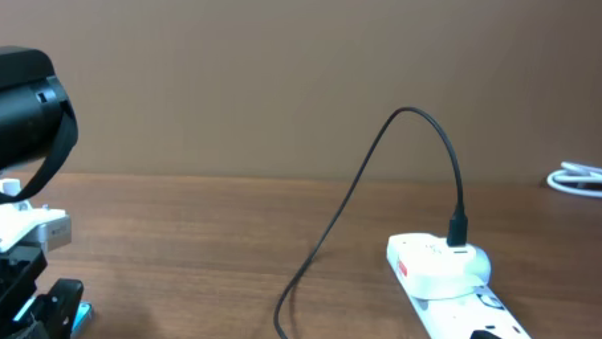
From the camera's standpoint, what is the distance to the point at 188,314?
36.5cm

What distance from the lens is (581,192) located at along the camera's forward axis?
1.994 ft

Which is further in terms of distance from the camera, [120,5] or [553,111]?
[553,111]

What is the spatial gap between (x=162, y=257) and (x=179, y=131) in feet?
0.792

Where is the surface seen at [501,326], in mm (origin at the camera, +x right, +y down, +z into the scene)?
(150, 119, 333)

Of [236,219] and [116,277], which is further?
[236,219]

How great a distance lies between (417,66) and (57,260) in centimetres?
49.7

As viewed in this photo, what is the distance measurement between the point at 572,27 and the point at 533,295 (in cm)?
35.2

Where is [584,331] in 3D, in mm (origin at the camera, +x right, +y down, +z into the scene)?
(230, 133, 368)

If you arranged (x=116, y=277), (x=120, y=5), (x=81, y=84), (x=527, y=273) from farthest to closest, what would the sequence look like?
(x=81, y=84) → (x=120, y=5) → (x=527, y=273) → (x=116, y=277)

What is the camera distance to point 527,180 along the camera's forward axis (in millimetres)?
649

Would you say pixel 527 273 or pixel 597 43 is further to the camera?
pixel 597 43

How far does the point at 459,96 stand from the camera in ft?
1.981

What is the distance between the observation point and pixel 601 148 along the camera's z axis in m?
0.629

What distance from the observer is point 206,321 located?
35.7cm

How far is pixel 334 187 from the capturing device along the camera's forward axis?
24.43 inches

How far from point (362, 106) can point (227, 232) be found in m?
0.261

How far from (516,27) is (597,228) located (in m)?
0.260

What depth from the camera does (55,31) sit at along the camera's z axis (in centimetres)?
57.6

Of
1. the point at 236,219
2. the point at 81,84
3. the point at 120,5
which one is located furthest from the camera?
the point at 81,84

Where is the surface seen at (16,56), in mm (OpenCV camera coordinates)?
(-164, -66, 235)

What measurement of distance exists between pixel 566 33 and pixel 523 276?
32.3 cm

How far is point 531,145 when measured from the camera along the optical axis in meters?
0.629
